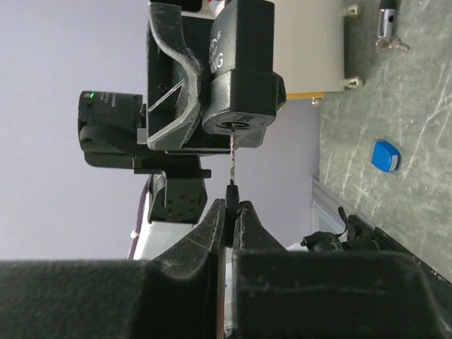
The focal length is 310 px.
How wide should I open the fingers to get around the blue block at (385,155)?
1.8 inches.
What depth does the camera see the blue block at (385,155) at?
20.1 inches.
